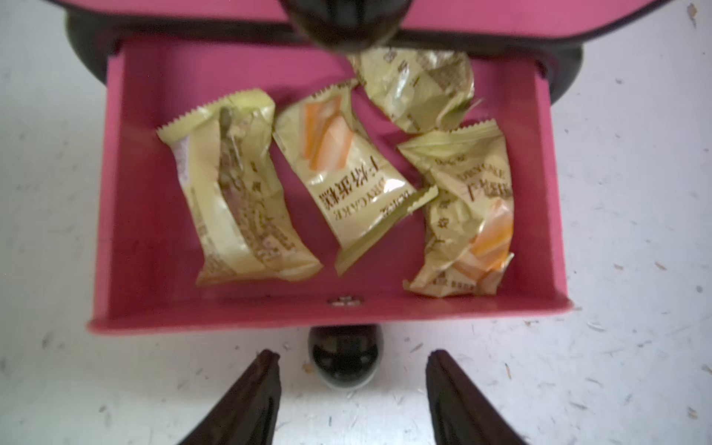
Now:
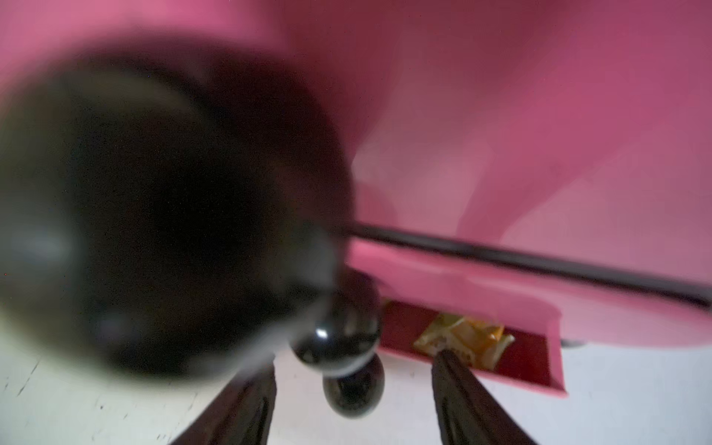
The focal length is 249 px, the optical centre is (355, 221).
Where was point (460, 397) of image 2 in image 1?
on the gripper
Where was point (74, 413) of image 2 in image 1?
out of view
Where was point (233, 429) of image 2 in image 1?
on the gripper
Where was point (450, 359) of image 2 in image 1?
on the gripper
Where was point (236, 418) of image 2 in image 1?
on the gripper
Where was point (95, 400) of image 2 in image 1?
out of view
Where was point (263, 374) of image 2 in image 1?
on the gripper
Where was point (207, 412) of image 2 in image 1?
on the gripper
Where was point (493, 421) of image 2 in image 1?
on the gripper
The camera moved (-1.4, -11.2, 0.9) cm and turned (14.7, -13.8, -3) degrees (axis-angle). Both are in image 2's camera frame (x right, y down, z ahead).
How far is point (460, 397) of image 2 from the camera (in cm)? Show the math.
In image 1: it moves with the camera, so can't triangulate
Depth ≈ 7.0 cm
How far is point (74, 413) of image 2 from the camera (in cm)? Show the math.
In image 1: out of view, so can't triangulate
Depth ≈ 16.8 cm
